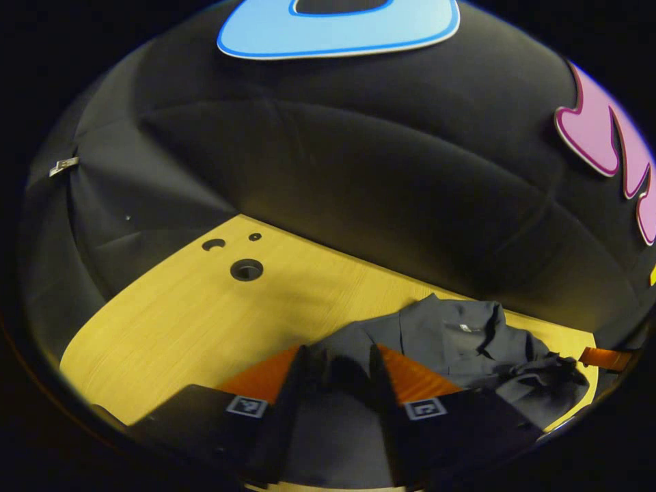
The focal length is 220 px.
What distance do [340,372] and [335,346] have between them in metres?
0.038

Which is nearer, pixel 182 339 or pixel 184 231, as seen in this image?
pixel 182 339

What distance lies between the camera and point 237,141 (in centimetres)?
25.9

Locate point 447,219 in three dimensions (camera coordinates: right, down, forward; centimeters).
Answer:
(13.9, -3.7, 22.7)

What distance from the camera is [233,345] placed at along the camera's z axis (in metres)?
0.212

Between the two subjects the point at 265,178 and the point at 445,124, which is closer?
the point at 445,124

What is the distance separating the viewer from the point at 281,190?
31.0 cm

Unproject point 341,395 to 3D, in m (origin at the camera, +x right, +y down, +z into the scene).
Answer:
(0.010, 0.168, 0.169)

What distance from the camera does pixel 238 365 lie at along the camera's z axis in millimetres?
190

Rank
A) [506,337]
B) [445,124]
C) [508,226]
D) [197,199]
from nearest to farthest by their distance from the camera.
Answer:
1. [445,124]
2. [508,226]
3. [506,337]
4. [197,199]

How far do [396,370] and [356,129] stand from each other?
23.2 cm

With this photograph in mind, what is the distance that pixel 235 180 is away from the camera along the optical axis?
0.333m

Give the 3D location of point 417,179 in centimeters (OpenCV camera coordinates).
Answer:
(9.4, -8.1, 20.8)

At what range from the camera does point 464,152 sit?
16.0cm

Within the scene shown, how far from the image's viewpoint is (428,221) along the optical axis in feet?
0.797

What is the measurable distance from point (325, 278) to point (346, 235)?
0.268ft

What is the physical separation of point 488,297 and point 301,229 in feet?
1.184

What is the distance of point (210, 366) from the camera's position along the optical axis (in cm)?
17.9

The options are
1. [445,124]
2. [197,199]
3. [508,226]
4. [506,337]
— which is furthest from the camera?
[197,199]

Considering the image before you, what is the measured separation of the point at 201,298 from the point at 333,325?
19.3 cm

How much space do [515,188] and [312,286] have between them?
302 mm

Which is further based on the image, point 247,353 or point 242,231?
point 242,231

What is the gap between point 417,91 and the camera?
135 mm
